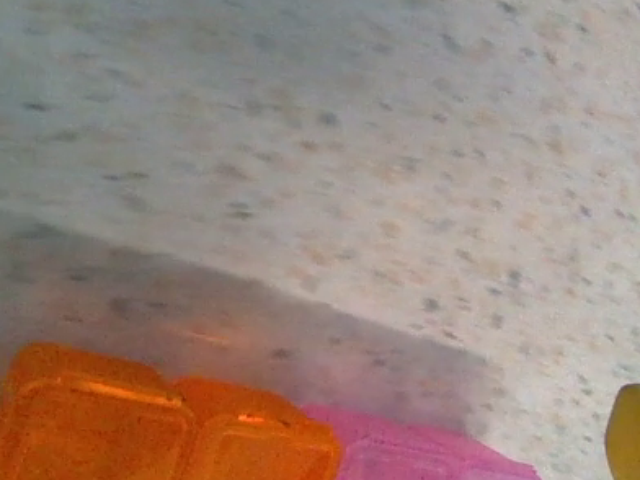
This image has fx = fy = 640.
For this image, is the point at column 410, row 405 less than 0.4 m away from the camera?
Yes
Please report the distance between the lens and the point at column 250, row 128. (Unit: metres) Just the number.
0.122
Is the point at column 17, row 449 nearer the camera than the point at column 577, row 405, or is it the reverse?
point at column 17, row 449
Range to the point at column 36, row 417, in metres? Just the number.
0.089
